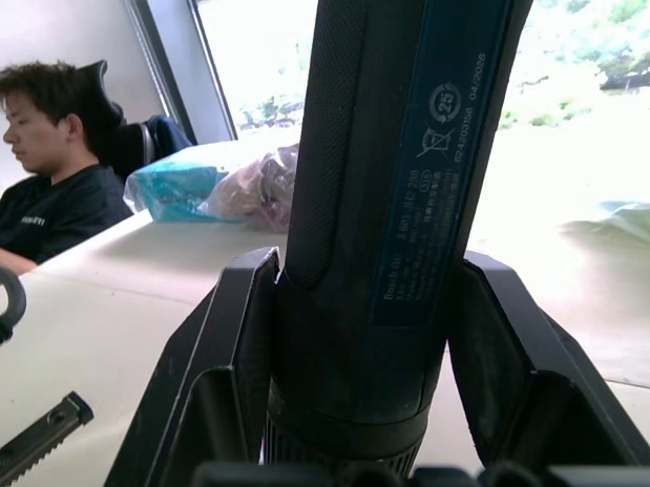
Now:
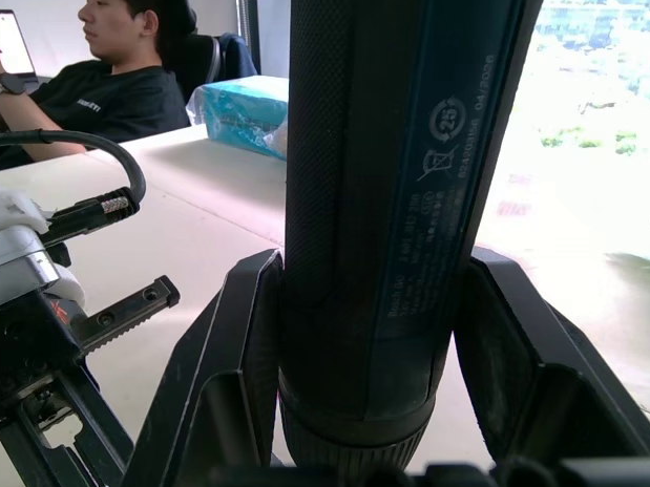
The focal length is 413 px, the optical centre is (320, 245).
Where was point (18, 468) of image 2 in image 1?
out of view
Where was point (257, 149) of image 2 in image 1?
[200, 219]
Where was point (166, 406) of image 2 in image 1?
on the gripper
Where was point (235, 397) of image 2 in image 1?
on the gripper
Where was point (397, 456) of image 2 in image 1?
on the gripper
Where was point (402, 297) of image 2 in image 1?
on the gripper
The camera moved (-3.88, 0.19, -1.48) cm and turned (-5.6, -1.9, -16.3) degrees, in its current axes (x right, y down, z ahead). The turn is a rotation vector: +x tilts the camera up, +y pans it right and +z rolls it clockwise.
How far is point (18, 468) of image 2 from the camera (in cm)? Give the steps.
In image 1: out of view, so can't triangulate
Estimated depth ≈ 12.6 cm
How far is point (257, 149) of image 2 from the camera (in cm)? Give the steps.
In image 1: (200, 219)
Lens distortion: small
Corrected for the turn = (200, 219) rotated by (5.6, 1.9, 16.3) degrees = (231, 148)
Parallax in x = 231 − 257 = -26 px
Pixels from centre = 231 − 320 = -89 px
Depth = (focal length × move right − pixels from centre × move ahead) / parallax = (413 × (-3.88) − (-89) × (-1.48)) / (-26) = (-1602.44 − 131.72) / (-26) = -1734.16 / (-26) = 66.7 cm
